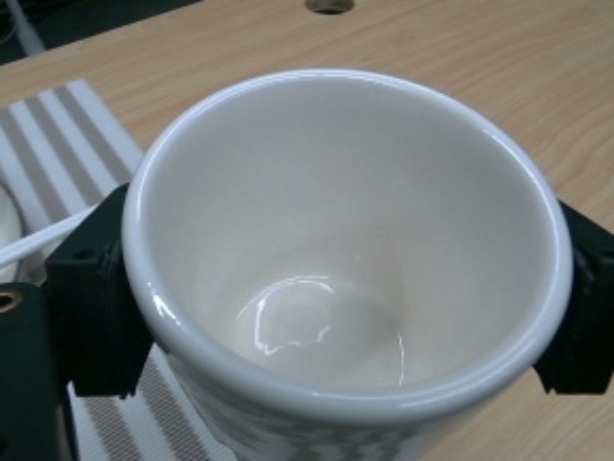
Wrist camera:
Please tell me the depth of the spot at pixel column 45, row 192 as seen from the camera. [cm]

28.9 centimeters.

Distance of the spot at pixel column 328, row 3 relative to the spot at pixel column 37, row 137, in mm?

299 millimeters.

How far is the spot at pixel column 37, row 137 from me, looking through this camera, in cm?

32.3 centimeters.

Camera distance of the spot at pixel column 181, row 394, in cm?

20.8 centimeters.

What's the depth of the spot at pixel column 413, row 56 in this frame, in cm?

39.2 centimeters.

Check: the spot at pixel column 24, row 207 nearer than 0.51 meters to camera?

Yes.

